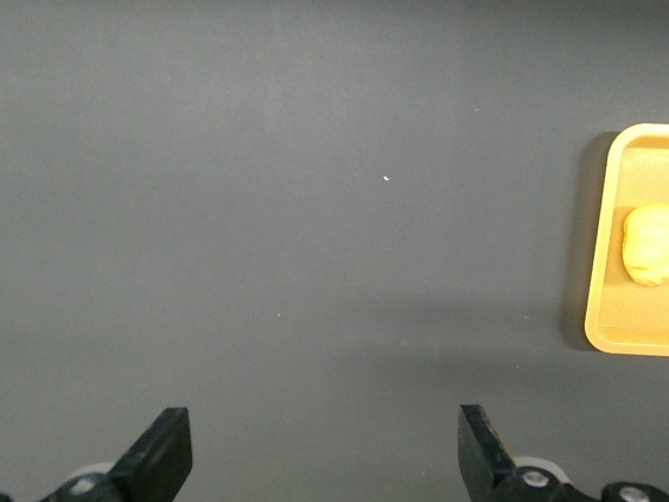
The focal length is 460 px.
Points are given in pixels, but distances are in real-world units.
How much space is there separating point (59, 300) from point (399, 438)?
47.9 centimetres

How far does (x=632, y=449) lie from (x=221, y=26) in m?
0.733

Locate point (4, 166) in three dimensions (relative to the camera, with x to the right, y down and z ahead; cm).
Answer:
(-40.8, -10.4, 58.5)

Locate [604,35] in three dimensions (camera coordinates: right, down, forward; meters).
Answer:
(0.300, -0.240, 0.499)

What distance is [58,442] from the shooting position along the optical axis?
2.114 ft

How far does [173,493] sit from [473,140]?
490mm

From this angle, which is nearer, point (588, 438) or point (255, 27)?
point (255, 27)

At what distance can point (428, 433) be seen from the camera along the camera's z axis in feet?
1.950

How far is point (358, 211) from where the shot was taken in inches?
21.88

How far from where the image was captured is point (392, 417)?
0.595m

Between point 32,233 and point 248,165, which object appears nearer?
point 248,165

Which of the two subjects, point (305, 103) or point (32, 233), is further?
point (32, 233)

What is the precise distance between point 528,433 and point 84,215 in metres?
0.633

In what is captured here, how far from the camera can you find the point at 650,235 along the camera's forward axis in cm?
48.1

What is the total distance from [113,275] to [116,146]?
16.2 centimetres

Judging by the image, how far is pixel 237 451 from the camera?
0.623 m

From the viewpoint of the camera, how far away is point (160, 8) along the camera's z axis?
0.539 m

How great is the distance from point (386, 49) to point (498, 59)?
0.128 meters

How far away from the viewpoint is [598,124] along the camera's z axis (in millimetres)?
514

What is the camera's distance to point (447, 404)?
1.920 ft

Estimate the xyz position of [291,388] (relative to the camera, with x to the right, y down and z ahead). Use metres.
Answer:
(-0.056, 0.181, 0.601)
